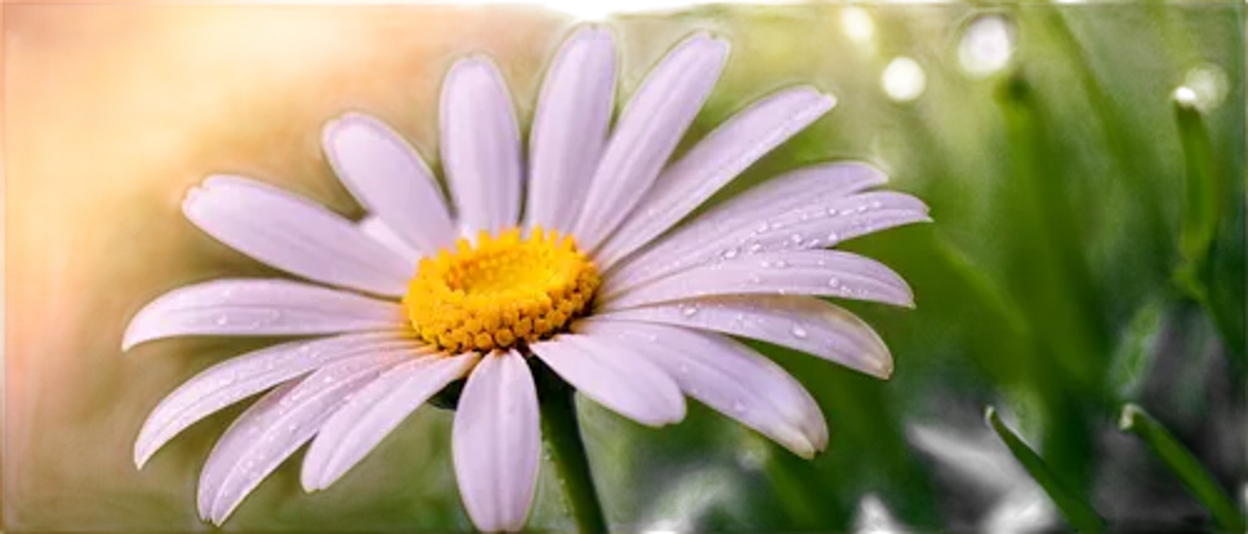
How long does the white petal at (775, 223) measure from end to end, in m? At its longest, the white petal at (775, 223) measures roughly 0.02m.
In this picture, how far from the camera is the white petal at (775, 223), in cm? The distance from the camera to the white petal at (775, 223) is 14cm.
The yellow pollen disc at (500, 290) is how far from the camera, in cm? Measured from the camera, the yellow pollen disc at (500, 290) is 14cm away.
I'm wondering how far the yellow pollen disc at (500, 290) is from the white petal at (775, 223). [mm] The segment joining the white petal at (775, 223) and the yellow pollen disc at (500, 290) has a length of 19mm.
